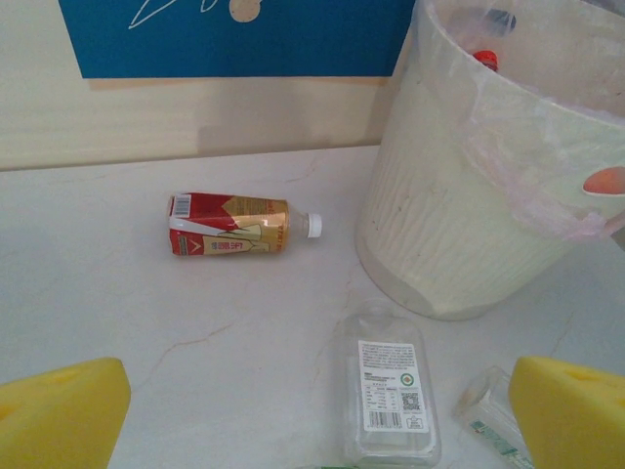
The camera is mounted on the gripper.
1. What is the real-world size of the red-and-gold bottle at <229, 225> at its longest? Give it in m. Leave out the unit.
0.18
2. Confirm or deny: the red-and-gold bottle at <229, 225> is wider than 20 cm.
no
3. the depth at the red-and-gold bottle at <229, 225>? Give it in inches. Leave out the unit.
17
